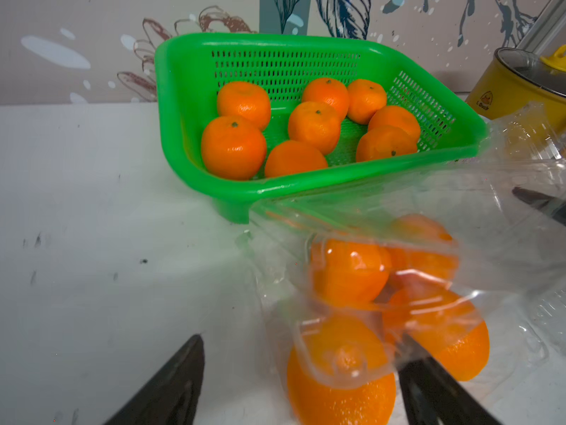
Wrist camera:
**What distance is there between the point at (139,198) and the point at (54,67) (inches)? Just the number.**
9.6

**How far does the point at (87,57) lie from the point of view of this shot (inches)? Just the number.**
13.9

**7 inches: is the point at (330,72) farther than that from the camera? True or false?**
True.

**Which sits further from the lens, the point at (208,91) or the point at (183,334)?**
point at (208,91)

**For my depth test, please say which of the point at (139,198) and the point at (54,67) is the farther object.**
point at (54,67)

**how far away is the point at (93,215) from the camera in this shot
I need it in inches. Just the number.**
10.3

